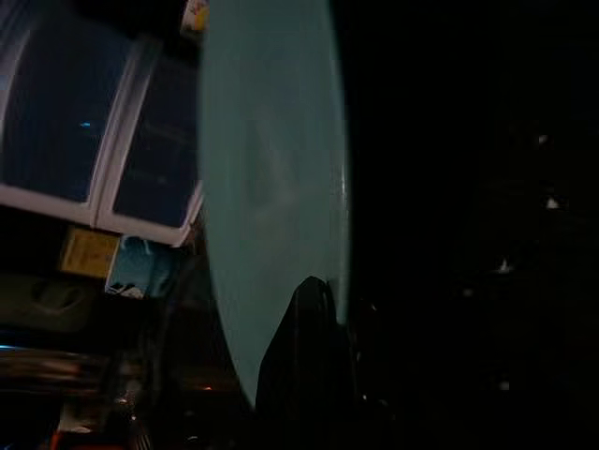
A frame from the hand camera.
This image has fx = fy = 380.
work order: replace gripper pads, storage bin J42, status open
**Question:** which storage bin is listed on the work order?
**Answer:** the storage bin listed is J42.

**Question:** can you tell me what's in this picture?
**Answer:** a dark, tilted view with a large pale green plate-like object by a black gripper tip, white-framed panes at the upper left, and some dim clutter at the lower left.

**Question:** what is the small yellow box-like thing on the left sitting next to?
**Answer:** a small blue thing

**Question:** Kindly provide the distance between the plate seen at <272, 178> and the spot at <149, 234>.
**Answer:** 32.2 cm

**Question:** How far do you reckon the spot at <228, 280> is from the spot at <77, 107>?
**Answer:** 28.9 cm

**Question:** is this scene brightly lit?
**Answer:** no, it's very dark.

